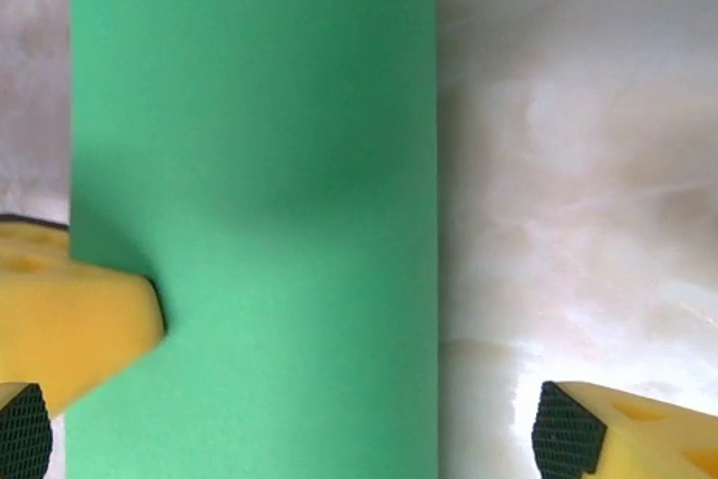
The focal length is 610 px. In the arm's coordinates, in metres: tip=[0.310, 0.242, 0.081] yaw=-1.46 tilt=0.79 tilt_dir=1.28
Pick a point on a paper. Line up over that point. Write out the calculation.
Paper: pixel (258, 190)
Where the gripper would land: (494, 292)
Gap right in the image ≈ -0.026 m
Gap up in the image ≈ 0.028 m
Image right, in the arm's axes = (cos(yaw), sin(yaw)) = (cos(-1.46), sin(-1.46)) = (0.111, -0.994)
Image up, in the arm's axes = (-sin(yaw), cos(yaw)) = (0.994, 0.111)
Move = gap right × image right + gap up × image up = -0.026 × (0.111, -0.994) + 0.028 × (0.994, 0.111) = (0.025, 0.029) m
Target = tip + move = (0.310, 0.242) + (0.025, 0.029) = (0.335, 0.271) m
Distance to move = √(0.025² + 0.029²) = 0.038 m
Already lined up (within 0.02 m)? 0.038 ≥ 0.02, so no
